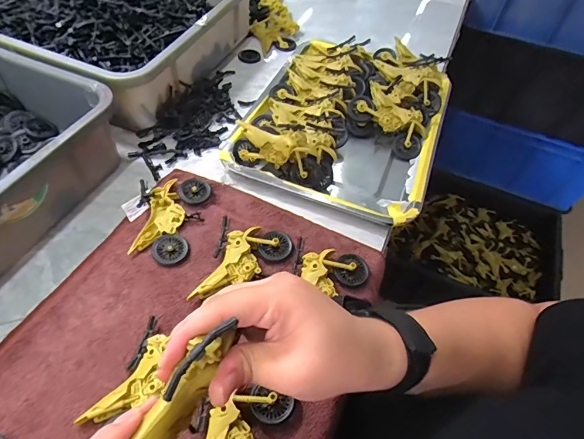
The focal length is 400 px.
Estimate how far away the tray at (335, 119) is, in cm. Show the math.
Edge pixels: (238, 122), (427, 183)
Physical span ≈ 28.5 cm
Apparent span = √((427 - 238)² + (183 - 122)²) = 199 px
Distance = focal length · physical span / apparent span = 400 · 28.5 / 199 = 57.3 cm
